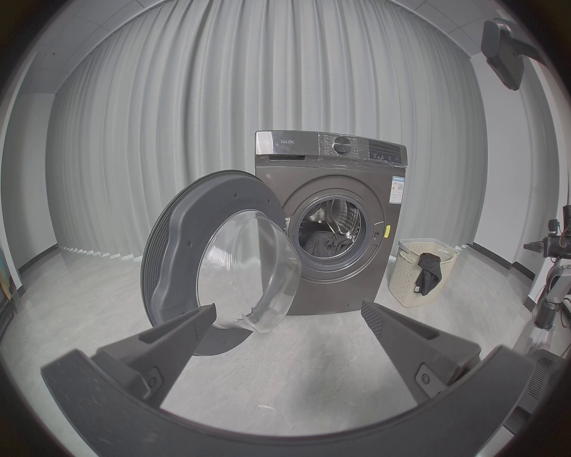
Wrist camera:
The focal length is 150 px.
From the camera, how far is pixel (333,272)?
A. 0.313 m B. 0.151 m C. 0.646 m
C
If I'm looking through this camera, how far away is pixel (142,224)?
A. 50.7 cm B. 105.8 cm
B
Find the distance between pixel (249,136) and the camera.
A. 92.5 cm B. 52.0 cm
A
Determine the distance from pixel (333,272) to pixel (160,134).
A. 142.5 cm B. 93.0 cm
A
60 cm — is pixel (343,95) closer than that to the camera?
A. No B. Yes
A
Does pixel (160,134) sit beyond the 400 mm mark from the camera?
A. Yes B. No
A
